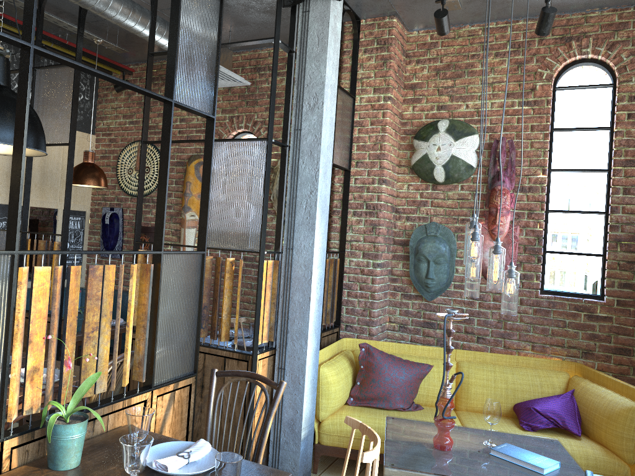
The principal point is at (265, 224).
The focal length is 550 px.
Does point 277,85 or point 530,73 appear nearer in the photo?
point 530,73

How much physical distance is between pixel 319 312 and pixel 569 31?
283 centimetres

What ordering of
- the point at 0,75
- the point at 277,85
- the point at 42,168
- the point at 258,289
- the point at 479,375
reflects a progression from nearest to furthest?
the point at 0,75 < the point at 258,289 < the point at 479,375 < the point at 277,85 < the point at 42,168

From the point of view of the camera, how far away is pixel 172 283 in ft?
8.14

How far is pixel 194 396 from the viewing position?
266 cm

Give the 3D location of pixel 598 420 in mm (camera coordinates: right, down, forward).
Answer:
(2041, 1204, 3344)

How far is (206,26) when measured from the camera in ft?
8.54

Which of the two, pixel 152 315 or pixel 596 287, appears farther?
pixel 596 287

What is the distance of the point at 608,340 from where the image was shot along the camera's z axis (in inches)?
151

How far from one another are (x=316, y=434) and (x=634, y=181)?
110 inches

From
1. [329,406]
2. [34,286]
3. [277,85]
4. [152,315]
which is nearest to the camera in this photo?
[34,286]

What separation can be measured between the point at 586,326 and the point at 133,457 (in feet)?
11.7

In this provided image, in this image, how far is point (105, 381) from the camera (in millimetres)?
2144

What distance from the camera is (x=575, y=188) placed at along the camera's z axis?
161 inches

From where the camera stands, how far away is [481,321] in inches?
167

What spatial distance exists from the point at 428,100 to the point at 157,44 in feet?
7.30

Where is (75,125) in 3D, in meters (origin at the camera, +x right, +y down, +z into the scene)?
(-1.39, -0.72, 3.99)

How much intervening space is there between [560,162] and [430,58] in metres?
1.31

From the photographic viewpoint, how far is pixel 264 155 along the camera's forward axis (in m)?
3.20

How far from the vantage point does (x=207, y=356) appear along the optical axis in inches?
130

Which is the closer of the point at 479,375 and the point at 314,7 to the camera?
the point at 314,7

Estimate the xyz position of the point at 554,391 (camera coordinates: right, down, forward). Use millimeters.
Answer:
(1993, 1153, 3761)

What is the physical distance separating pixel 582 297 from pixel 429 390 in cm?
132
